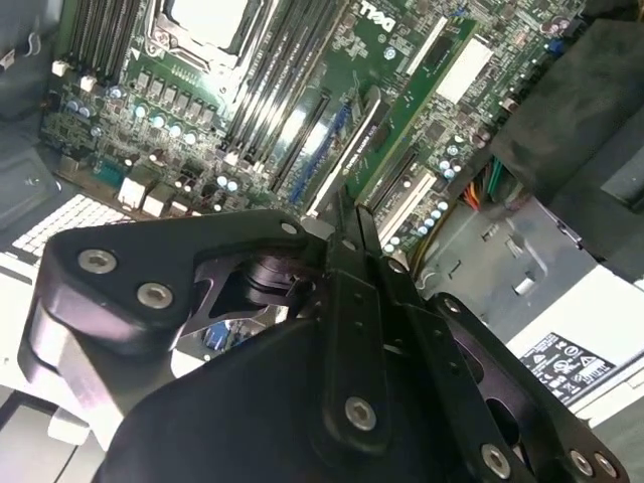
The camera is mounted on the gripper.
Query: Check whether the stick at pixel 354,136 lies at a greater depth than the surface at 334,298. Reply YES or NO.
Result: YES.
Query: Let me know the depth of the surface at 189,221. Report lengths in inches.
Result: Depth: 3.8in.
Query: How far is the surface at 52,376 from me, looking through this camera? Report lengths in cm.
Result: 7.7cm from the camera.
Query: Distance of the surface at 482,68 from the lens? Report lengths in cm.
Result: Approximately 28.2cm.
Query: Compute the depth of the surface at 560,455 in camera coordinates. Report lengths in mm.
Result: Close to 82mm.
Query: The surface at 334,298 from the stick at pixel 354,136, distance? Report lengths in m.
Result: The distance is about 0.168m.
